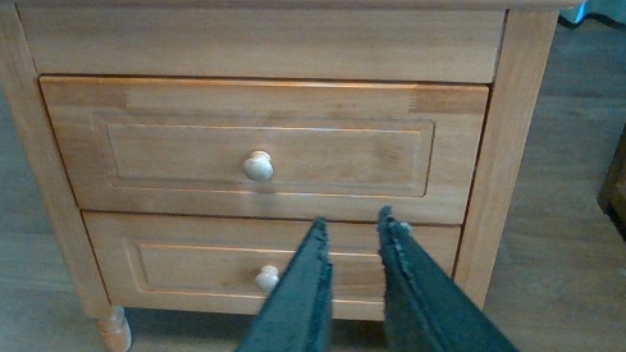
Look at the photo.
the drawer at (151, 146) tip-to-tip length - 14.4 in.
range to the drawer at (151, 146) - 17.7 in.
